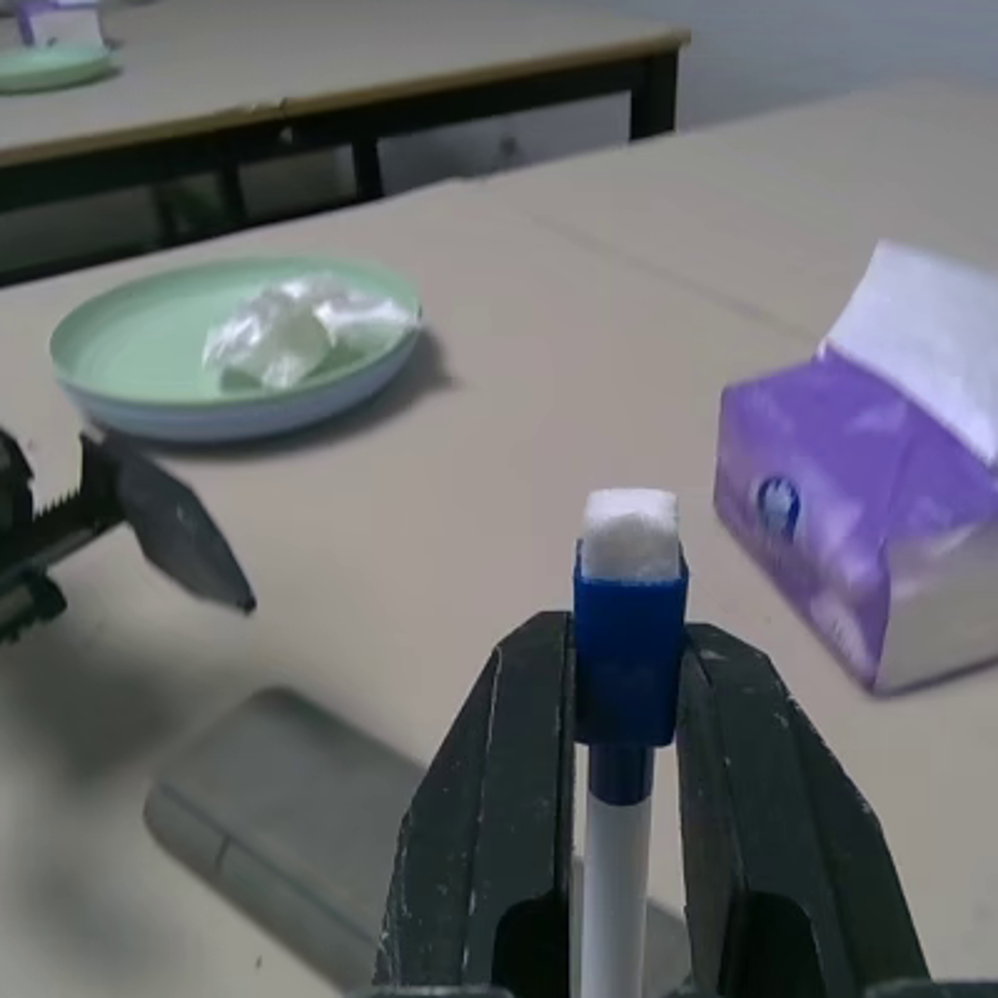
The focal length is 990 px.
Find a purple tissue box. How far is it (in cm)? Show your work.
Pixel: (926, 570)
Endpoints: (859, 678), (943, 430)
Size in the image = sqrt((943 - 859)^2 + (678 - 430)^2) = 262 px
Actual size ≈ 8.9 cm
Depth = focal length * actual size / size in the image = 990 * 8.9 / 262 = 33.6 cm
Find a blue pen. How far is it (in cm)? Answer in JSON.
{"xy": [627, 557], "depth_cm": 12.1}
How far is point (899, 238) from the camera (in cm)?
70.4
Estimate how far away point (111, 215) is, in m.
1.388
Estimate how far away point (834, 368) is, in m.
0.381
